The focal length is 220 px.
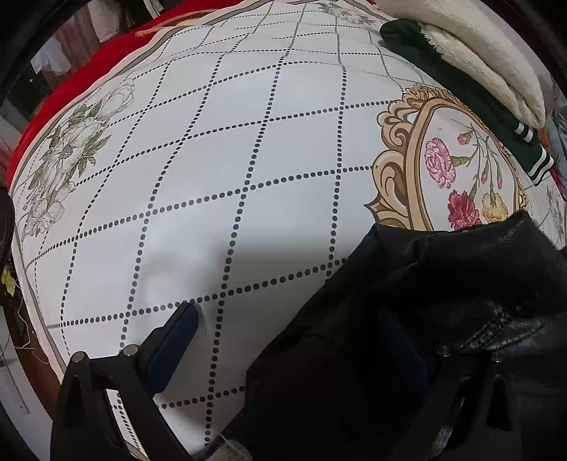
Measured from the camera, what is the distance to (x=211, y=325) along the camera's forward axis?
0.334 feet

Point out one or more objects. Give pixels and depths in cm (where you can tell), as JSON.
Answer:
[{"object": "dark green garment", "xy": [461, 89]}, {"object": "gold-framed flower medallion", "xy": [461, 170], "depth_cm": 13.7}, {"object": "bed", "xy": [247, 160], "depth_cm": 12.5}, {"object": "folded cream blanket", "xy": [478, 46]}]

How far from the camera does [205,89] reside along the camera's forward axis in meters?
0.143

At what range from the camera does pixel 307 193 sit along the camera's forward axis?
12.1cm

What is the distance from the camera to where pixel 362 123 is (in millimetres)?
140

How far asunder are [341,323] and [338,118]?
0.137 meters

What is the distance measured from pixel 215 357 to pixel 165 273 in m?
0.052

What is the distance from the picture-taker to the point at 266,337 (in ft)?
0.337

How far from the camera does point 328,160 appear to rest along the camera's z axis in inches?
5.04

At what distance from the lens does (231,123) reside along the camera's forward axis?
0.133m

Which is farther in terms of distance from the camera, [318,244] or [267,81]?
[267,81]

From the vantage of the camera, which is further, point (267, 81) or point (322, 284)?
point (267, 81)

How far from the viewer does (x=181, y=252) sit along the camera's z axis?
0.354 feet

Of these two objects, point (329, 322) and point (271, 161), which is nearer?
point (329, 322)

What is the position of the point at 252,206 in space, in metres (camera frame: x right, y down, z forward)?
(-0.017, -0.018, 0.117)

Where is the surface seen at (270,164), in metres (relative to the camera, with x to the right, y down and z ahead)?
(-0.008, -0.044, 0.125)

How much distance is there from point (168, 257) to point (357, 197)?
114 mm

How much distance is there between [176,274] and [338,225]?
0.092 m
